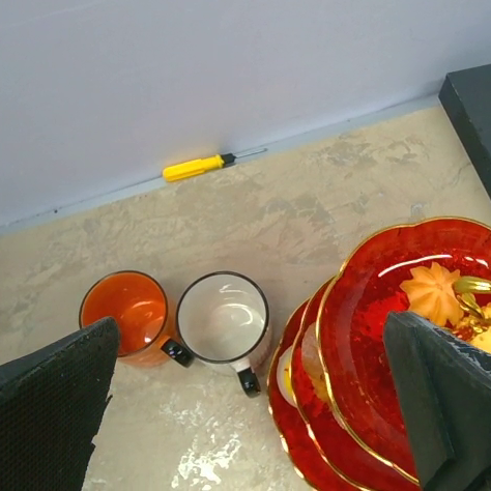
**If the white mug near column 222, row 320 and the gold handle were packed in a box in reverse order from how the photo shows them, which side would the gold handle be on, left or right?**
left

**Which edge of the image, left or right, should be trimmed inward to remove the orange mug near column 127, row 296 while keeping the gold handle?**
left

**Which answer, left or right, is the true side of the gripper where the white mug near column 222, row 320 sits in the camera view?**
left

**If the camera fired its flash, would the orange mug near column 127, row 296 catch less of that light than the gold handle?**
yes

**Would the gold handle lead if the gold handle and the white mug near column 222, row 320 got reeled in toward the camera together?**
yes

